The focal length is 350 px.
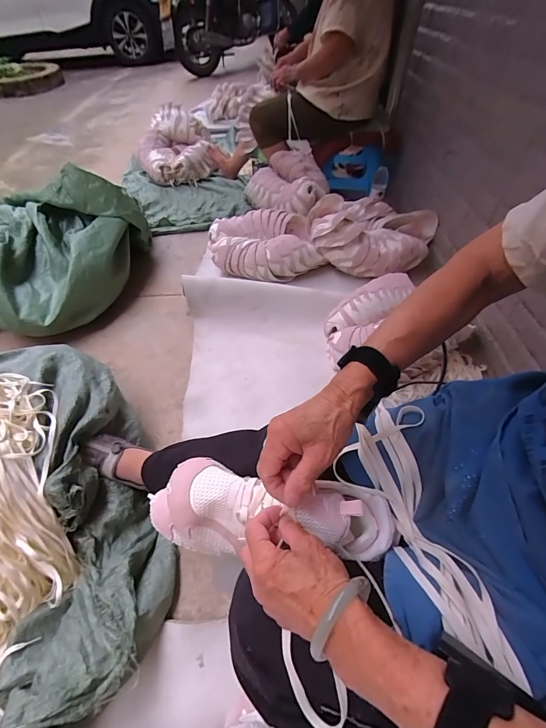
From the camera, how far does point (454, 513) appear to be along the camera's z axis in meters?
0.36

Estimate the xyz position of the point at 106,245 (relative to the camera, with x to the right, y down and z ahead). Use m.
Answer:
(-0.541, -0.384, 1.141)

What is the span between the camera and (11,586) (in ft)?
1.87

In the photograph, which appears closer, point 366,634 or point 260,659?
point 366,634

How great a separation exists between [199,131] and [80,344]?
1.63 meters

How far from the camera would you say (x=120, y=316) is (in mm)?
1166

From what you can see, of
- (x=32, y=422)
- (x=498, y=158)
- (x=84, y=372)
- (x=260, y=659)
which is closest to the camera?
(x=260, y=659)

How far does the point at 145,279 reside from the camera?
133.2 centimetres

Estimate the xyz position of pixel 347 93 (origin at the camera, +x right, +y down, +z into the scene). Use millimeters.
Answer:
(296, -1077, 1397)

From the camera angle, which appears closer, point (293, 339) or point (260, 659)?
point (260, 659)

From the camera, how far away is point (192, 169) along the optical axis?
195.7cm

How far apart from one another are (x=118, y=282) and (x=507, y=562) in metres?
1.22

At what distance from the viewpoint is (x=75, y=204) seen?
1.17 m

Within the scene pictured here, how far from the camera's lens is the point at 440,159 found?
1.30 m

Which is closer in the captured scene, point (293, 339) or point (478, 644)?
point (478, 644)

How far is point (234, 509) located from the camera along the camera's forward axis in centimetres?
37.1

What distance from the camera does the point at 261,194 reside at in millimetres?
1540

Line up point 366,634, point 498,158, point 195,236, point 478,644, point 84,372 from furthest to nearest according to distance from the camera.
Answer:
point 195,236
point 498,158
point 84,372
point 478,644
point 366,634

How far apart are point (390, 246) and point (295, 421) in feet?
3.55

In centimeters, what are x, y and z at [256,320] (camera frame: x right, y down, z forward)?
(-5.1, -13.8, 112.1)

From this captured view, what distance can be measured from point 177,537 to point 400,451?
27.2 cm

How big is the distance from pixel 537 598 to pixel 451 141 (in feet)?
4.71

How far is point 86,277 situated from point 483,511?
44.35 inches
